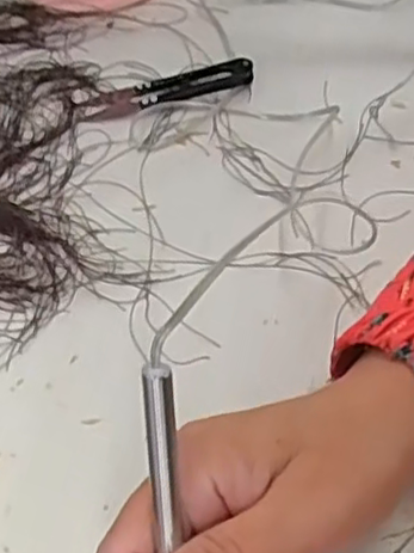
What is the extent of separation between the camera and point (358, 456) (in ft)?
0.801

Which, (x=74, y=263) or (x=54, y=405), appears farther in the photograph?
(x=74, y=263)

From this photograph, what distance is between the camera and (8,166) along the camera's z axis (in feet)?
1.388

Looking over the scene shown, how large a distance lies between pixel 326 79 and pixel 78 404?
0.247 metres

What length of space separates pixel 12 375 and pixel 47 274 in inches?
2.17

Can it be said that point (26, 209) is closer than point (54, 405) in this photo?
No

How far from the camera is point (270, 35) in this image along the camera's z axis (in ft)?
1.554

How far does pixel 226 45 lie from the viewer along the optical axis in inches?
18.32

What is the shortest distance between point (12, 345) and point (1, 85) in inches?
6.68

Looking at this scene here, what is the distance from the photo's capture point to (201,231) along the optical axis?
0.397 metres

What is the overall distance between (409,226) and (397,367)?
0.144m

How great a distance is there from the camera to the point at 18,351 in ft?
1.178

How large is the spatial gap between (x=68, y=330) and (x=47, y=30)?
20.1 centimetres

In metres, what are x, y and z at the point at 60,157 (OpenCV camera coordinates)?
(-0.079, -0.063, 0.426)

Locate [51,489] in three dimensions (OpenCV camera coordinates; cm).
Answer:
(-6.5, 9.0, 32.2)

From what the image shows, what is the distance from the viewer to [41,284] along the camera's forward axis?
37.9cm

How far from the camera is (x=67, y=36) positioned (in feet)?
1.530

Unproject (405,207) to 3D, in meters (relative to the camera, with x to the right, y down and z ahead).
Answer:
(0.105, -0.036, 0.410)

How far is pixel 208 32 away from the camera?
18.56 inches

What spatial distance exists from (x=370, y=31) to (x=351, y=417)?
0.978 feet
